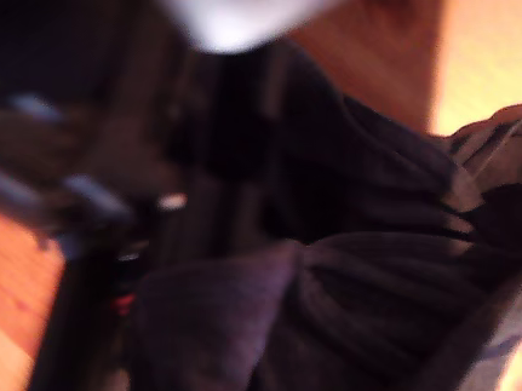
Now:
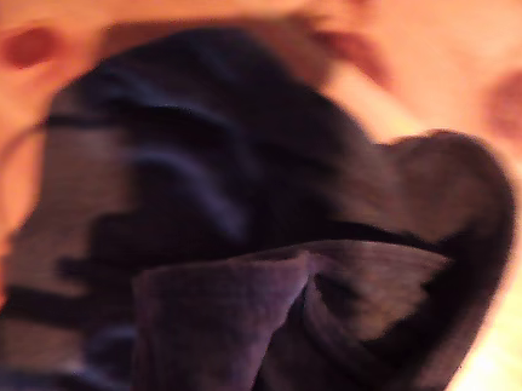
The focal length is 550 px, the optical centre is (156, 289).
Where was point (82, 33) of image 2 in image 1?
out of view
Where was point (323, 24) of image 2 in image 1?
out of view
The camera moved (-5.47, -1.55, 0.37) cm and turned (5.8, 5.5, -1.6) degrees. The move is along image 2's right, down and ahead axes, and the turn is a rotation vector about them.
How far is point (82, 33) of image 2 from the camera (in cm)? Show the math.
In image 1: out of view, so can't triangulate
Depth by eye ≈ 22.9 cm
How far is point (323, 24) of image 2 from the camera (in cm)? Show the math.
In image 1: out of view, so can't triangulate
Depth by eye ≈ 20.4 cm
